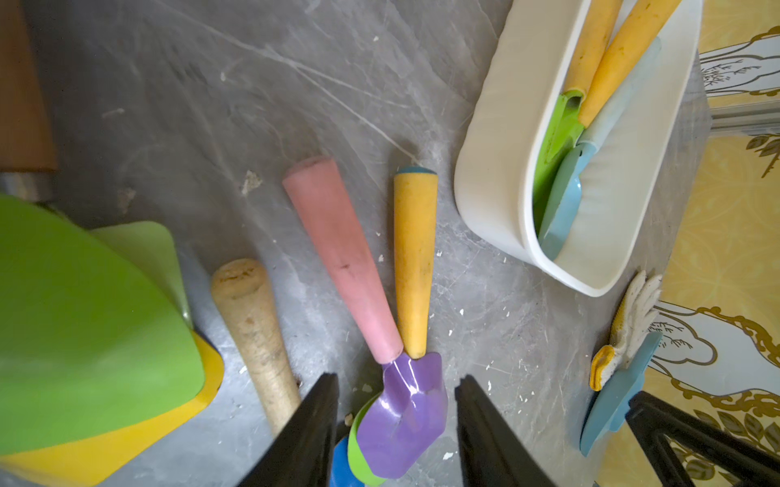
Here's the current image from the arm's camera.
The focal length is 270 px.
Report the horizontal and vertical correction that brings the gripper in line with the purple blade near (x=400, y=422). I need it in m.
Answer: Right: 0.006 m; down: 0.072 m
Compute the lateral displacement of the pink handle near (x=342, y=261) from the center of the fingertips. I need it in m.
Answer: Left: 0.022 m
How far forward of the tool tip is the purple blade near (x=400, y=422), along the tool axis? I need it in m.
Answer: About 0.032 m
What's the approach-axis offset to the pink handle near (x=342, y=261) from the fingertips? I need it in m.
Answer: About 0.044 m
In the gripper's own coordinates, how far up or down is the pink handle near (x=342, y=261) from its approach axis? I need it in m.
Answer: Up: 0.022 m
